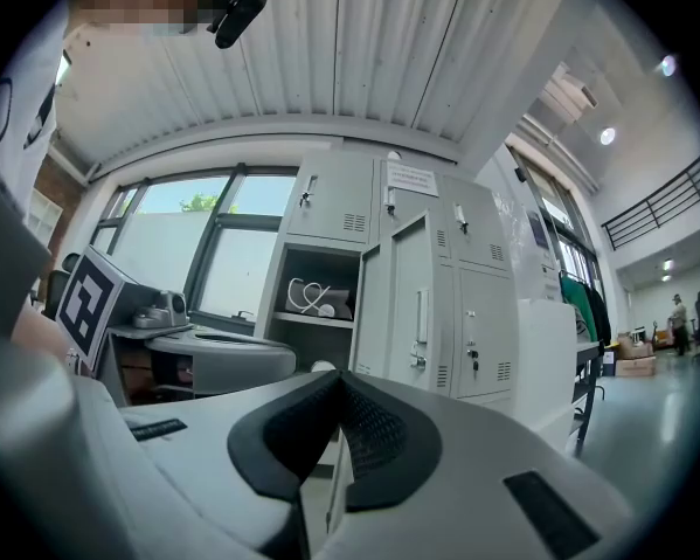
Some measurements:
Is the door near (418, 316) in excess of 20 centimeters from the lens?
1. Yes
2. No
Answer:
1
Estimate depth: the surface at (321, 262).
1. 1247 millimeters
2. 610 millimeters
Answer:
2
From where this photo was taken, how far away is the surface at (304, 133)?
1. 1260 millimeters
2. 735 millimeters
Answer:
1
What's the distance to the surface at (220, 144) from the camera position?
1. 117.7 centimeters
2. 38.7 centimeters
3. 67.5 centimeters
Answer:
1
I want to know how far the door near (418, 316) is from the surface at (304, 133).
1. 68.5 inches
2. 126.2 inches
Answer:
1
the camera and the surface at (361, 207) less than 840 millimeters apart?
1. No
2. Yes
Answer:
2
